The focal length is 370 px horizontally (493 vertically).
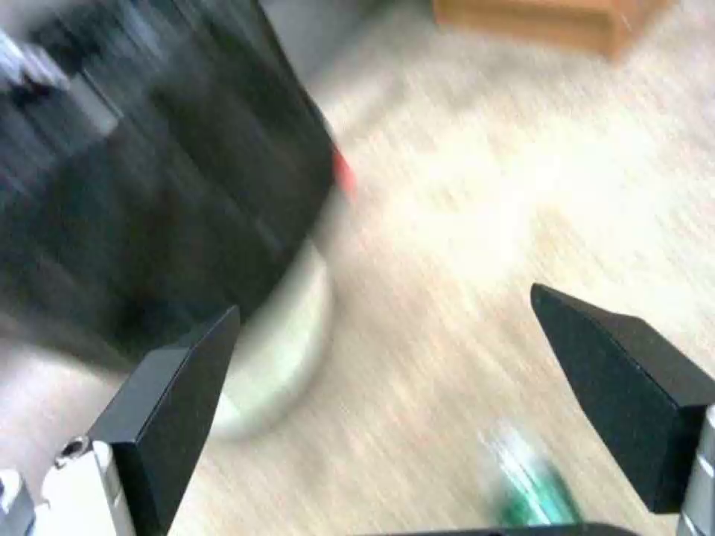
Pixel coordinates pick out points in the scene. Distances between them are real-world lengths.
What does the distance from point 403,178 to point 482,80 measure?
24.0cm

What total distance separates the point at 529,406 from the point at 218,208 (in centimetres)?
30.2

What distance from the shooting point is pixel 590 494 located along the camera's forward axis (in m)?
0.295

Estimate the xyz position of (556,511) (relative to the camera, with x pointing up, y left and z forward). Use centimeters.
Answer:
(-12.8, -13.7, 25.0)

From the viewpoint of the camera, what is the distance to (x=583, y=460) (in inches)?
12.21

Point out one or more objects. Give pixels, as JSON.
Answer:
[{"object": "bottle", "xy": [532, 485]}]

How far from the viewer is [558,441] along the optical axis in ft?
1.057

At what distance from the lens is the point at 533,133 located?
560mm

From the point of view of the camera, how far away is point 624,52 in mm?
598

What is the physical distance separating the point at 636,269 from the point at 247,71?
0.413m

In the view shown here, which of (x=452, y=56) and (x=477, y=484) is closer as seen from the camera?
(x=477, y=484)

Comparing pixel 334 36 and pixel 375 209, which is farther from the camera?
pixel 334 36

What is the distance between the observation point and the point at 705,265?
0.373 m

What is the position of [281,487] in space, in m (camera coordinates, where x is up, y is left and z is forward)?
(-0.168, 0.075, 0.366)

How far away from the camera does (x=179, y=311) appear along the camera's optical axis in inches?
9.55

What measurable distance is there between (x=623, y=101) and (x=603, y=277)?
277 mm

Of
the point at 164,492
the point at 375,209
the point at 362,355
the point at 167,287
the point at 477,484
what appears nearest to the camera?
the point at 164,492

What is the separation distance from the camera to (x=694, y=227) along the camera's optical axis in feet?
1.315
